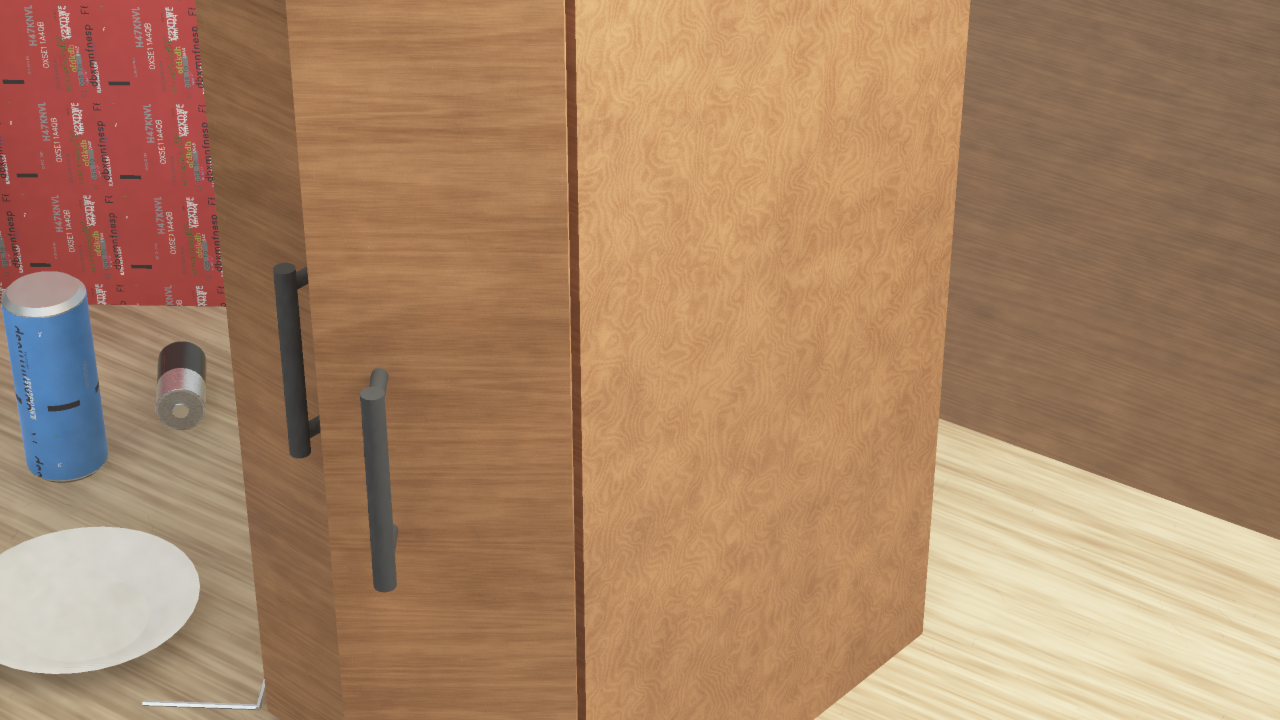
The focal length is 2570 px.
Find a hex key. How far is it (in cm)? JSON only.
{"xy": [210, 705], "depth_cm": 148.6}
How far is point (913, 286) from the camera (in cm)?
138.3
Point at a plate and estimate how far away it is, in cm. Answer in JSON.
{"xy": [91, 598], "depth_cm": 156.7}
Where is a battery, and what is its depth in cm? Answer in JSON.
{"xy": [181, 386], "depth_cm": 171.3}
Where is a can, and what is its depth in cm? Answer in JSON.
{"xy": [55, 376], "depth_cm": 162.8}
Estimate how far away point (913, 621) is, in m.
1.53
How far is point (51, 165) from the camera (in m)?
1.80
